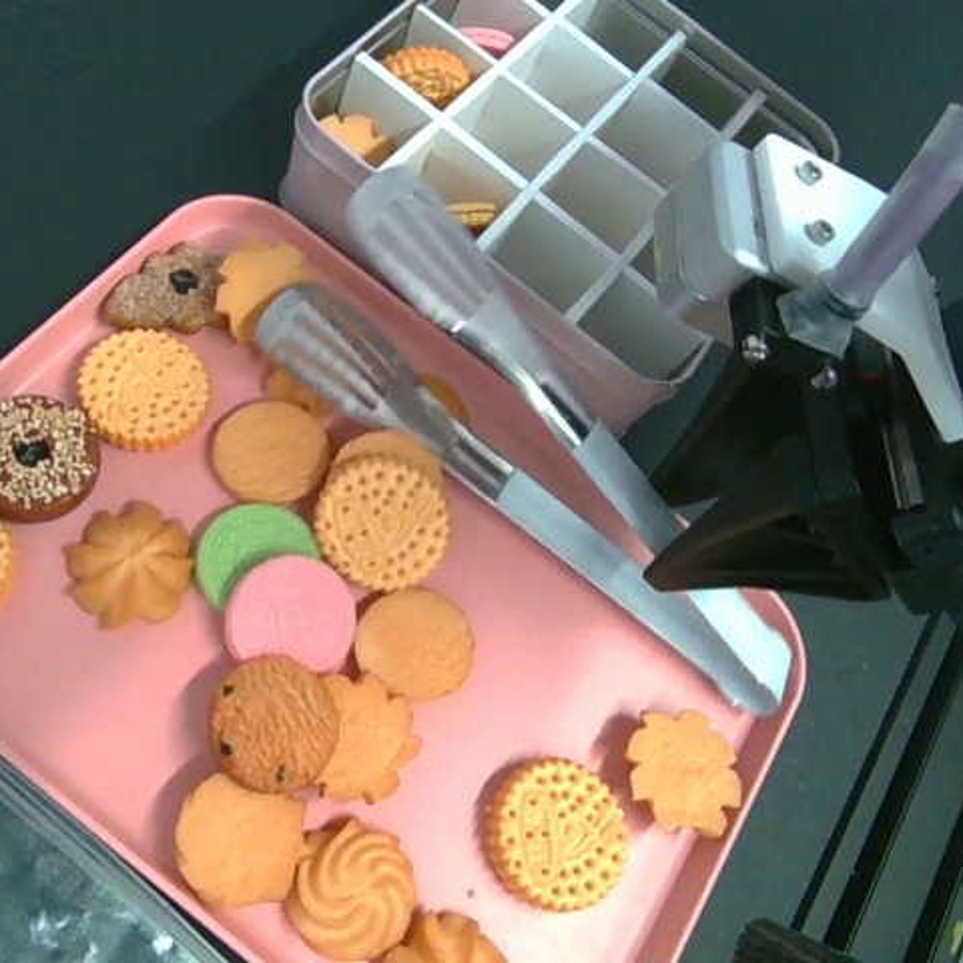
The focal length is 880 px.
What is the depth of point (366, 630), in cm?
30.0
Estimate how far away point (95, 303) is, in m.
0.329
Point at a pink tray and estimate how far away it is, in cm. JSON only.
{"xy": [99, 703], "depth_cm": 28.2}
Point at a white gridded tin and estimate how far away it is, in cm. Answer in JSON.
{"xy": [622, 201], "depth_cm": 35.9}
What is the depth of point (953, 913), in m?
0.320
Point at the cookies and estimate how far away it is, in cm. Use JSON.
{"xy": [382, 522], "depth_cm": 30.7}
